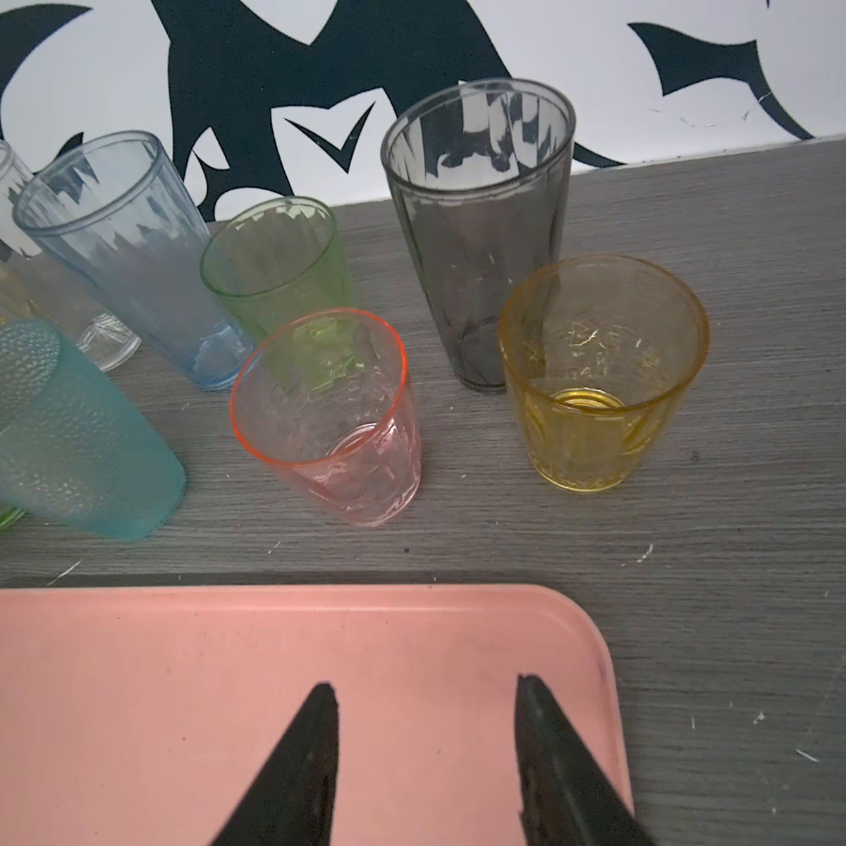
Prompt: Is the tall blue tumbler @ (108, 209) farther from the right or left edge of the photo?
Response: right

Prompt: Would shoving the tall blue tumbler leftward bring it closer to the middle of the picture?
Response: no

Prompt: To move the salmon-pink tray @ (84, 715) farther from the middle of the picture, which way would it have to go, left or right?
Response: left

